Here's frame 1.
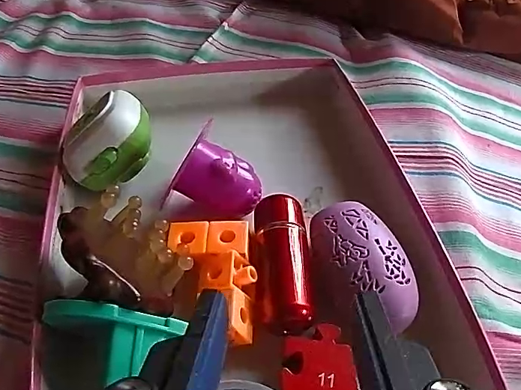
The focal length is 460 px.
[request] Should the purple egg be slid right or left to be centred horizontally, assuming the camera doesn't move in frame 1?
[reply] Left
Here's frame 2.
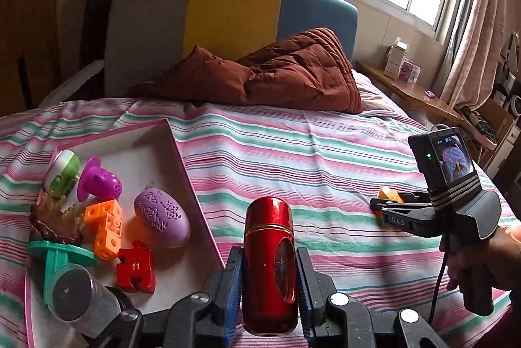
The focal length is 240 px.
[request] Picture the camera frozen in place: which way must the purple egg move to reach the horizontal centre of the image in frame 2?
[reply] Right
